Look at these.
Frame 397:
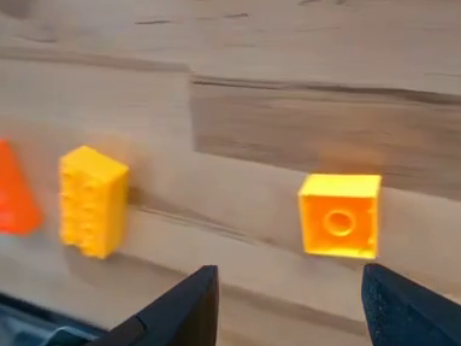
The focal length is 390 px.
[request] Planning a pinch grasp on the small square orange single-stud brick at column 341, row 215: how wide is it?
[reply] about 1.3 inches
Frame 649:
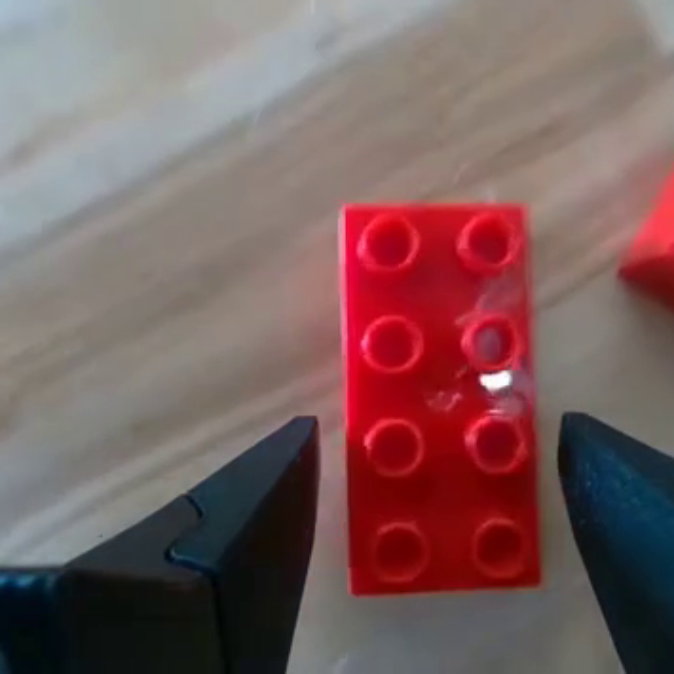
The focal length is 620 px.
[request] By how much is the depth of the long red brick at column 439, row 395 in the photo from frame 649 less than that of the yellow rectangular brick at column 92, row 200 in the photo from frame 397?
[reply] 4.7 inches
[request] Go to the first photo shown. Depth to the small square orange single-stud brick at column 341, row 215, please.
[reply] about 6.7 inches
